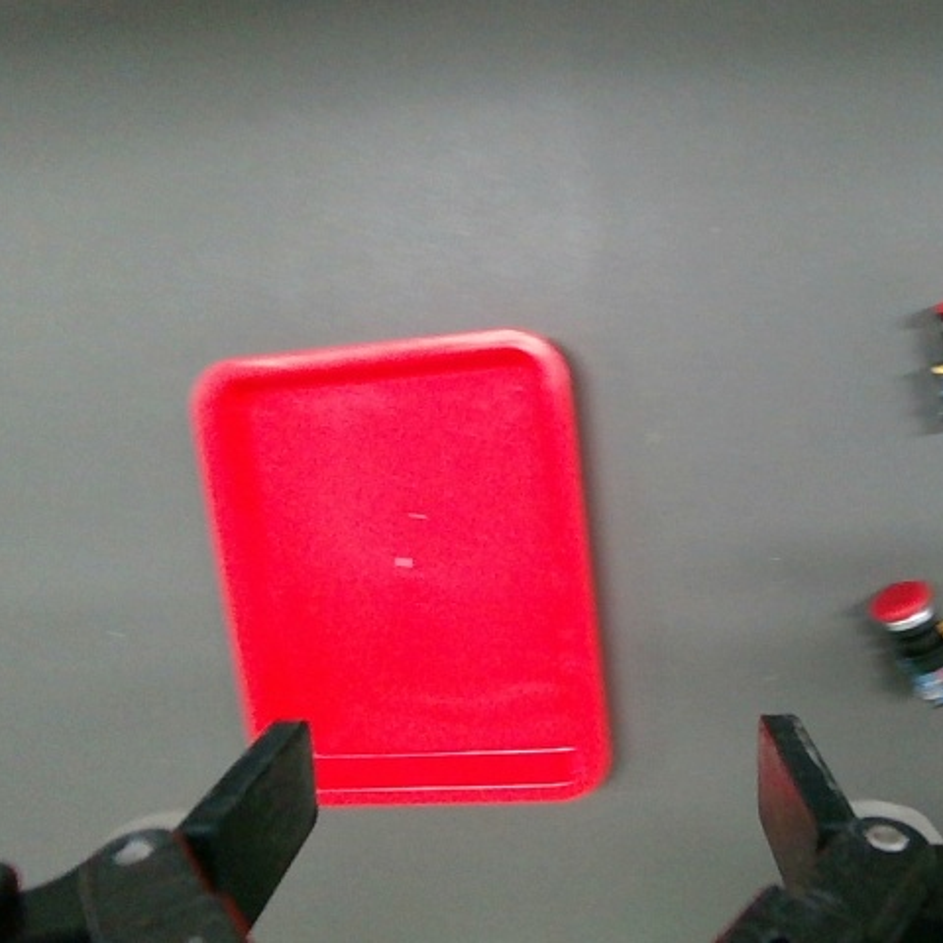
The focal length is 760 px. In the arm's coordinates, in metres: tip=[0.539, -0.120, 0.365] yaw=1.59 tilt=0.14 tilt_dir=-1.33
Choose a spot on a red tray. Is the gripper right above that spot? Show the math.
Red tray: at (395, 482)
Spot straight below the gripper: (644, 505)
Gap right in the image ~ -0.179 m
Gap up in the image ~ 0.017 m
Image right, in the arm's axes = (cos(yaw), sin(yaw)) = (cos(1.59), sin(1.59)) = (-0.019, 1.000)
Image up, in the arm's axes = (-sin(yaw), cos(yaw)) = (-1.000, -0.019)
Move = gap right * image right + gap up * image up = -0.179 * (-0.019, 1.000) + 0.017 * (-1.000, -0.019) = (-0.014, -0.179) m
Target = tip + move = (0.539, -0.120) + (-0.014, -0.179) = (0.525, -0.299) m
Length of the move = sqrt((-0.014)**2 + (-0.179)**2) = 0.180 m
Lined up (within 0.02 m)? 0.180 >= 0.02, so no
